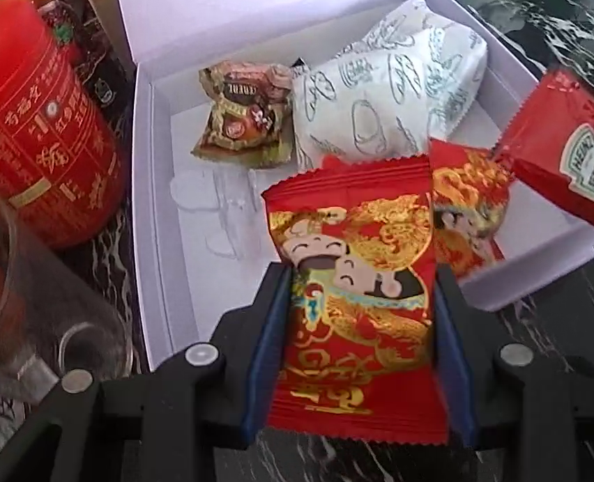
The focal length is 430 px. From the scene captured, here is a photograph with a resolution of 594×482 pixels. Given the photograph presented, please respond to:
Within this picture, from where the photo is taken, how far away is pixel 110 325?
0.22 metres

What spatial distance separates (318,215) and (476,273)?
0.232 ft

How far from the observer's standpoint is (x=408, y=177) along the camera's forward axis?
121mm

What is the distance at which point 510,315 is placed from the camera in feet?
0.64

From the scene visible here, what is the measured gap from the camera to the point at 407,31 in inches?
9.17

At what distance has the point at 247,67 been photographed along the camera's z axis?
256 millimetres

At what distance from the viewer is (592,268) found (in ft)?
0.64

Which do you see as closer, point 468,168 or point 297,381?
point 297,381

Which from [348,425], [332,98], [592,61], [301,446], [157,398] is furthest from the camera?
[592,61]

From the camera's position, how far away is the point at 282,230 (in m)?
0.13

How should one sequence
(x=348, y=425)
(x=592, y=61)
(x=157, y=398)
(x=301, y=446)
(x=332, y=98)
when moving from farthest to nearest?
(x=592, y=61) > (x=332, y=98) > (x=301, y=446) > (x=348, y=425) > (x=157, y=398)

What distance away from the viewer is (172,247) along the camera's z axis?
0.24m

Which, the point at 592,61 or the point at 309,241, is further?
the point at 592,61

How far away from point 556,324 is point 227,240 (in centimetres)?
18.7

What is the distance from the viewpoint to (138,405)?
7.7cm

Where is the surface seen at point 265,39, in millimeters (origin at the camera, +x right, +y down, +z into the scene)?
(-26, -142, 280)

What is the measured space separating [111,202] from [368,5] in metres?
0.23

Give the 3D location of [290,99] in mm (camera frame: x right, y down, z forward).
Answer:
(-5, -89, 260)

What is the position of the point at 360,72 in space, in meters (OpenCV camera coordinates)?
(0.032, -0.087, 0.207)

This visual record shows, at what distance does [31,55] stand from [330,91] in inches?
6.63

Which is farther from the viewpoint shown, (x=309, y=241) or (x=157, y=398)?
(x=309, y=241)

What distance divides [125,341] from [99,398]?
16.5 centimetres

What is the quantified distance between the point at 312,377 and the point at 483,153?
0.15 m
